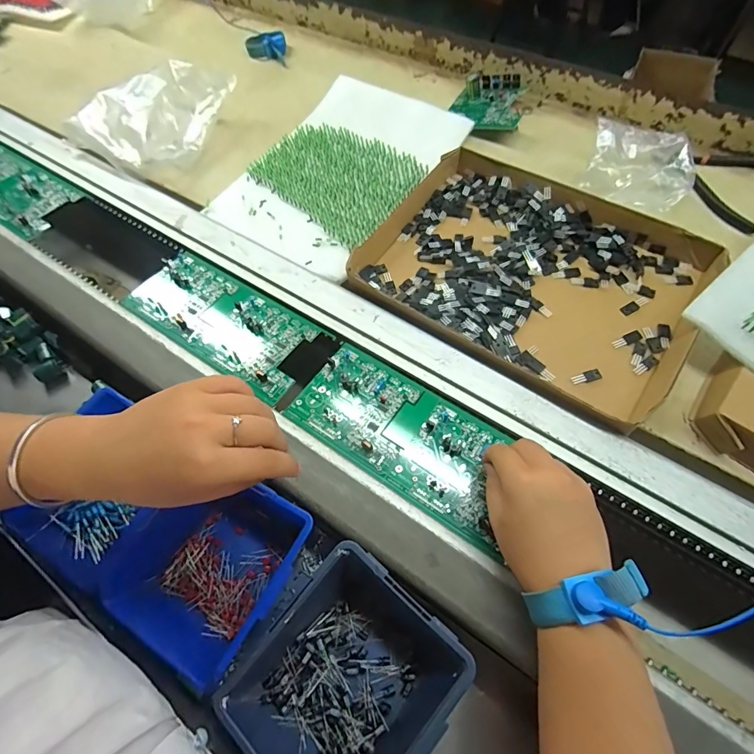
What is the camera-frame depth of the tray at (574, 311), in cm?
42.2
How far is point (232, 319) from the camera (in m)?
0.421
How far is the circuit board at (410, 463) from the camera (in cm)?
36.3
